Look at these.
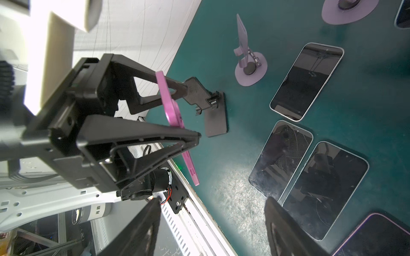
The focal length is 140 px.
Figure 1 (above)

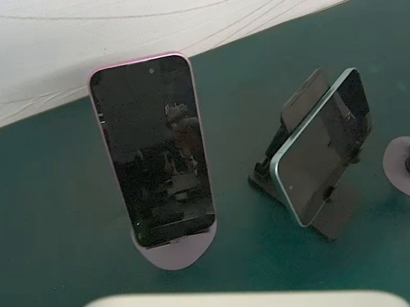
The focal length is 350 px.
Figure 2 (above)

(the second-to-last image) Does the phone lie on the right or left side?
right
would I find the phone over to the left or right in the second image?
left
